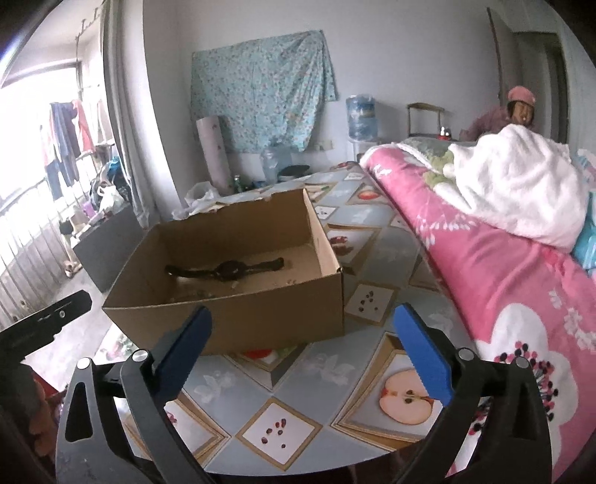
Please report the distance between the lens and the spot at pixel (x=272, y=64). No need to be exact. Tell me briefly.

Close to 1.51 m.

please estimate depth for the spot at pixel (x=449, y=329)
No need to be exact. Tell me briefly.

Looks like 0.23 m.

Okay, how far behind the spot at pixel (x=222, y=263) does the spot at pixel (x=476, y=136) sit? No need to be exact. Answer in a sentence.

Depth difference is 0.62 m.

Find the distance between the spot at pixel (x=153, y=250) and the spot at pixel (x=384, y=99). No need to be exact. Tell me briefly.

Somewhere around 2.11 m.

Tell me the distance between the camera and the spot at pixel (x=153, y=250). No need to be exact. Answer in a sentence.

The depth is 0.35 m.

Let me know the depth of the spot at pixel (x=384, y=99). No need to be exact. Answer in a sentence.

The spot at pixel (x=384, y=99) sits about 1.67 m away.

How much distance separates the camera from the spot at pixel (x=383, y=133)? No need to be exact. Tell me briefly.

Looks like 1.86 m.

